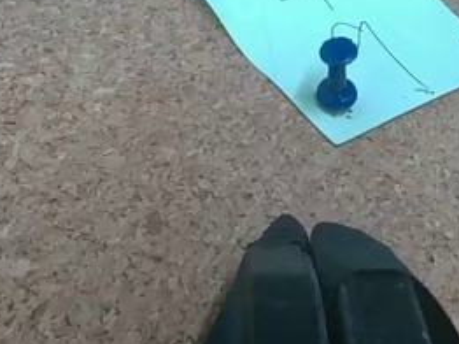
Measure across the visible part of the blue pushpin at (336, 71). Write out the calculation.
Actual span ≈ 1.4 cm
Endpoints: (335, 113), (338, 37)
Span in pixels = √((338 - 335)² + (113 - 37)²) = 76 px
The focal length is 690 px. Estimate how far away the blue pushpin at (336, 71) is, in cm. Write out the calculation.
Depth = focal length × actual span / span in pixels = 690 × 1.4 / 76 = 12.7 cm
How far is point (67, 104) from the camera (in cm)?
12.3
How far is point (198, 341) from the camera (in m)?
0.097
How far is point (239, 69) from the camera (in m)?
0.136
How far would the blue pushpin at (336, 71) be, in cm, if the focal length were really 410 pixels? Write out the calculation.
Depth = focal length × actual span / span in pixels = 410 × 1.4 / 76 = 7.6 cm
